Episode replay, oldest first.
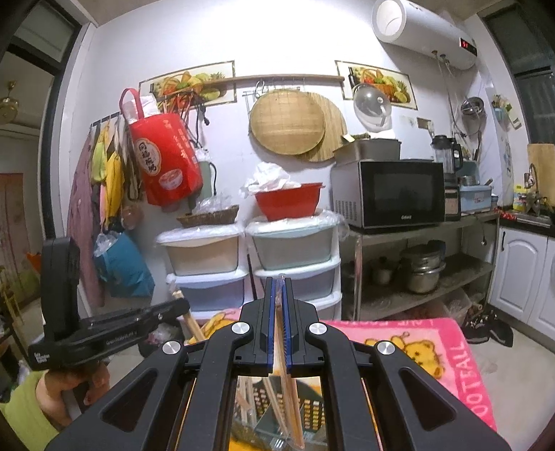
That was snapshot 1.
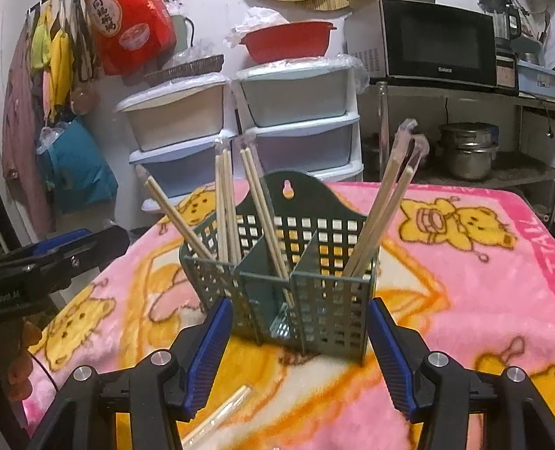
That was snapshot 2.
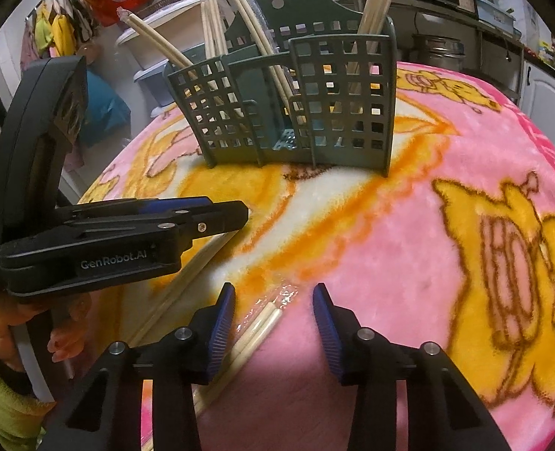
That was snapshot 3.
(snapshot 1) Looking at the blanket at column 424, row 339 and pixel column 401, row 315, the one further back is pixel column 401, row 315.
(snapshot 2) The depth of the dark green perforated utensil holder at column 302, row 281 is 8.3 inches.
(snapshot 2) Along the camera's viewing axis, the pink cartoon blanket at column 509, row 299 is 9.7 inches out.
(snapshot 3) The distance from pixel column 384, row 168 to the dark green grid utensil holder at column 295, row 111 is 3.1 inches.
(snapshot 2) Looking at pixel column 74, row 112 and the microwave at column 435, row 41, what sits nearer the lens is the microwave at column 435, row 41.
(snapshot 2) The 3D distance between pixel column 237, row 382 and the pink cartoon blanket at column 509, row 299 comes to 12.8 inches.
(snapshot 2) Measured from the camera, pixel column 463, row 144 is 32.4 inches away.
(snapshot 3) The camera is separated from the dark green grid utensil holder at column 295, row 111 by 5.9 inches.
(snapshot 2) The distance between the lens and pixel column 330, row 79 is 27.3 inches.
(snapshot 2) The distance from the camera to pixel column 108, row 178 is 39.4 inches.
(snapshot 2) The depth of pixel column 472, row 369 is 7.6 inches.
